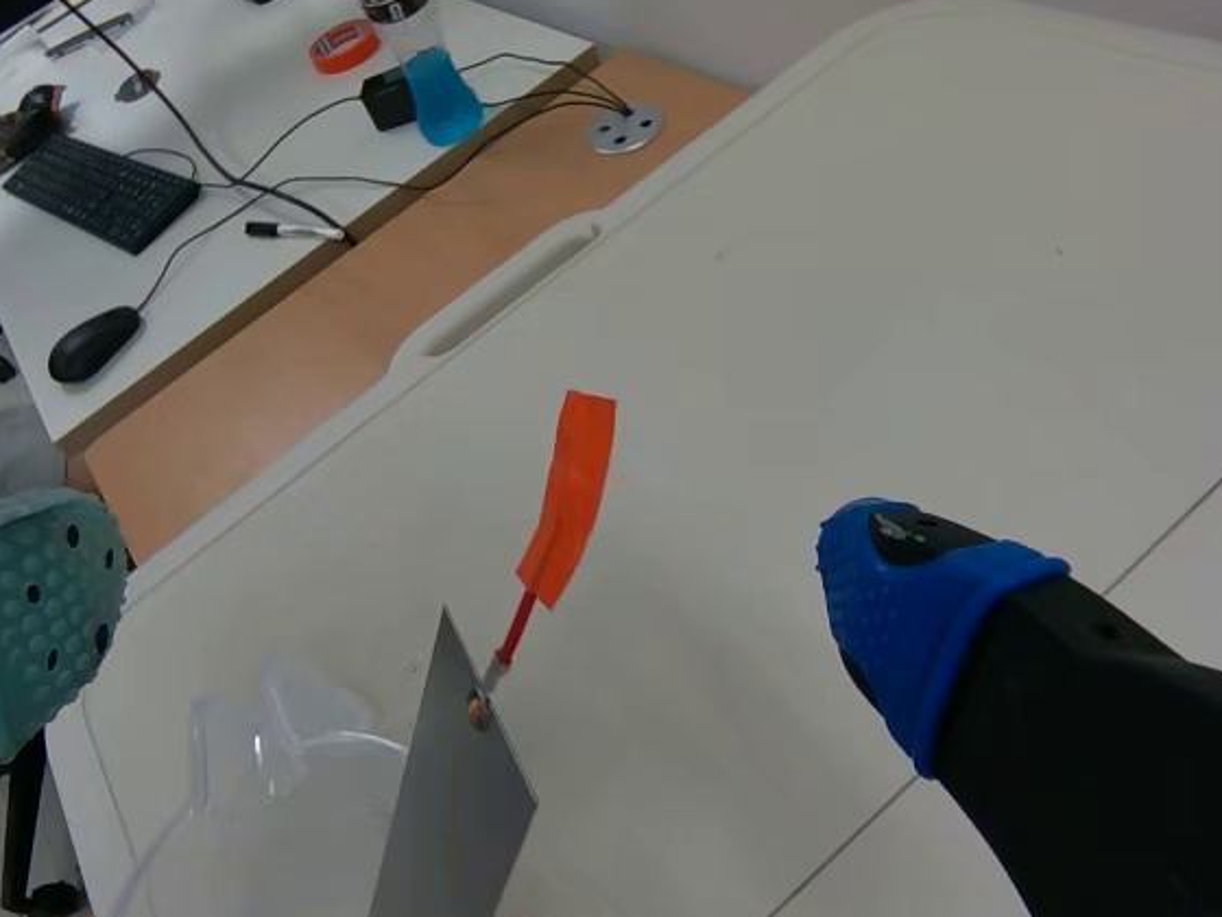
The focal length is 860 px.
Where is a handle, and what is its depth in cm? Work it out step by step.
Position in the image: (550, 249)
Edges: (397, 370), (593, 216)
Size in pixels = sqrt((593 - 397)^2 + (370 - 216)^2) = 249 px
True size ≈ 12.3 cm
Depth = focal length * true size / size in pixels = 860 * 12.3 / 249 = 42.5 cm
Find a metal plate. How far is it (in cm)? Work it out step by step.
Position in the image: (614, 132)
Edges: (588, 139), (662, 121)
Size in pixels = sqrt((662 - 588)^2 + (139 - 121)^2) = 76 px
True size ≈ 7.2 cm
Depth = focal length * true size / size in pixels = 860 * 7.2 / 76 = 81.5 cm
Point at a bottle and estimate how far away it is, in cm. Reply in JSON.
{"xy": [430, 75], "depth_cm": 84.9}
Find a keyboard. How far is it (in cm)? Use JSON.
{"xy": [118, 197], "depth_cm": 101.7}
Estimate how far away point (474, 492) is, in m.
0.34
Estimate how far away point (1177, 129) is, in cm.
33.5
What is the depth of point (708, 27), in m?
0.77
